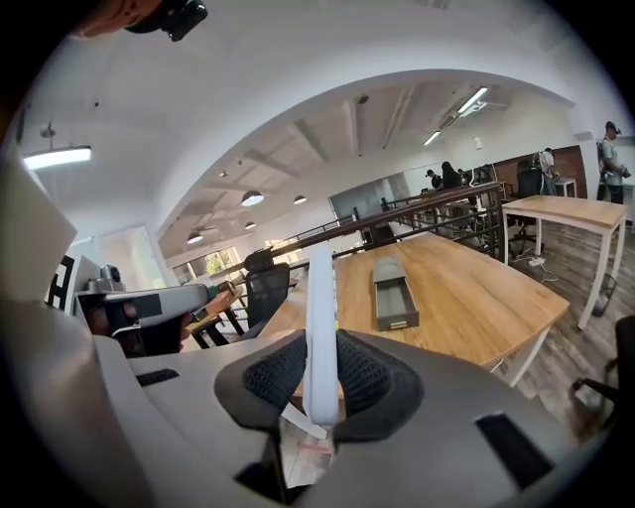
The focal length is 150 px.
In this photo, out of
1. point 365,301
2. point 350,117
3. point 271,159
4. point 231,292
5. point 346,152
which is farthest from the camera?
point 346,152

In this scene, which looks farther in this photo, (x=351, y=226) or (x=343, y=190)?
(x=343, y=190)

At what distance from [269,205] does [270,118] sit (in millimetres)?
6488

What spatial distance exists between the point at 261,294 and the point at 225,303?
0.357 meters

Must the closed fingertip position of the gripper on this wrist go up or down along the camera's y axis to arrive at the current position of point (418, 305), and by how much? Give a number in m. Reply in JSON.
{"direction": "down", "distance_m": 0.111}

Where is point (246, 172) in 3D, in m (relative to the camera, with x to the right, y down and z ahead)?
(-2.509, -2.827, 4.418)

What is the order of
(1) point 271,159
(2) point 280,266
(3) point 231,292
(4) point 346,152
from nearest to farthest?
(2) point 280,266
(3) point 231,292
(1) point 271,159
(4) point 346,152

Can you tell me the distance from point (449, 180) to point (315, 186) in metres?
5.302

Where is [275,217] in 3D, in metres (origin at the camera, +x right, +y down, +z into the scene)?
(-2.300, -1.915, 7.345)

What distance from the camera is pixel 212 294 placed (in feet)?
4.140

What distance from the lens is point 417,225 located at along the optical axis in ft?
13.118

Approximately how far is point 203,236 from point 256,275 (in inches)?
208.06

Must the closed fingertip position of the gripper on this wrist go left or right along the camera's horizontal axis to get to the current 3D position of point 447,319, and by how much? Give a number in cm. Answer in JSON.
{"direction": "right", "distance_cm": 35.8}

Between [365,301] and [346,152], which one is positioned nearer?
[365,301]

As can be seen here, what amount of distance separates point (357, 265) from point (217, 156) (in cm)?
190.1

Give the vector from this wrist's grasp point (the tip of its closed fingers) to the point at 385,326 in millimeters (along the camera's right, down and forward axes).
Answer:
(193, 152, 281)

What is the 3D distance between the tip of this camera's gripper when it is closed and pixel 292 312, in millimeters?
653

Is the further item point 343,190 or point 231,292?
point 343,190

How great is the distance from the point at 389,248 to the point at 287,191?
6.764 m

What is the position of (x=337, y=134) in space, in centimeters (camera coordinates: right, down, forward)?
(57.8, -405.3, 421.8)

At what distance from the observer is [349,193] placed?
6.574m

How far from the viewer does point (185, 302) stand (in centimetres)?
11.8

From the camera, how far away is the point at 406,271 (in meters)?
0.661

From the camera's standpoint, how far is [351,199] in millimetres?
6672

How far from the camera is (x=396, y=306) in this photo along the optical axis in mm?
465

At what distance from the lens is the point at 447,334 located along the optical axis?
11.13 inches

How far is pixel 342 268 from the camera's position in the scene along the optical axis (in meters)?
1.023
